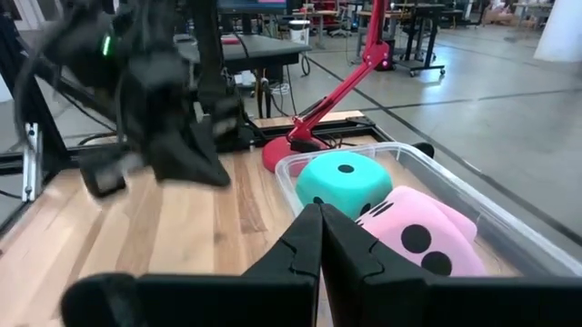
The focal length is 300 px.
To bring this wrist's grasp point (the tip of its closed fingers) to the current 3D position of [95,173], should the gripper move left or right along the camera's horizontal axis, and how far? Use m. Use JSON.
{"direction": "left", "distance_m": 0.176}

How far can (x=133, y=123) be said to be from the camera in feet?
0.992

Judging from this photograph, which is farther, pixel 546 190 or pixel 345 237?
pixel 546 190

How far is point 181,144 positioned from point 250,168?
0.341m

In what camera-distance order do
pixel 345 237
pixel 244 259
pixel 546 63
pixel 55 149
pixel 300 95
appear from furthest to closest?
pixel 546 63
pixel 300 95
pixel 55 149
pixel 244 259
pixel 345 237

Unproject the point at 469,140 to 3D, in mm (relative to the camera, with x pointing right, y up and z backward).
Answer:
(1590, 214, -2628)

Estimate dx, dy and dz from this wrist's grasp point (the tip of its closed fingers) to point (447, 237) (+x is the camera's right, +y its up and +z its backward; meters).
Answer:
(0.081, -0.024, -0.064)

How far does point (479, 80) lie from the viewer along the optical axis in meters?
4.220

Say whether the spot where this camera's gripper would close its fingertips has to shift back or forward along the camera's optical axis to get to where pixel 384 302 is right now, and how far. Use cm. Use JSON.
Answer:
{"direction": "back", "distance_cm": 6.0}

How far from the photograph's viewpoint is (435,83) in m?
4.126

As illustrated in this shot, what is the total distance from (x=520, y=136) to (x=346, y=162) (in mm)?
3127

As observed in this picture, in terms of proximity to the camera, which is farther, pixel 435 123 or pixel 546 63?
pixel 546 63

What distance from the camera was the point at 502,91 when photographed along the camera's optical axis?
376.8cm

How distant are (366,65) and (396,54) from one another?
469.4 centimetres

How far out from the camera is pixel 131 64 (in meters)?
0.288

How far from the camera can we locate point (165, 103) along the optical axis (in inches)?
11.58

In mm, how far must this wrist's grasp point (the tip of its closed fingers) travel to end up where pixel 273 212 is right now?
406

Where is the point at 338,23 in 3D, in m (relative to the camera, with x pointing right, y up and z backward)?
(0.922, 2.755, -5.757)

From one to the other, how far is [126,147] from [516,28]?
7.402 m

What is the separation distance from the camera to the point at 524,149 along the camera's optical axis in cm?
248.7

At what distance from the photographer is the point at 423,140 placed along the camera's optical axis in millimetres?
2620

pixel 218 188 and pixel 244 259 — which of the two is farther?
pixel 244 259

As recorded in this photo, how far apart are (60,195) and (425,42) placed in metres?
5.169

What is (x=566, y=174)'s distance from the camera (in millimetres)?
2145

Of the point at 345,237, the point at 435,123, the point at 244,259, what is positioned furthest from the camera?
the point at 435,123

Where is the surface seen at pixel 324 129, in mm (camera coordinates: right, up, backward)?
(87, 93, -790)

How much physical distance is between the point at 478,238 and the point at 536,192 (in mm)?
2056
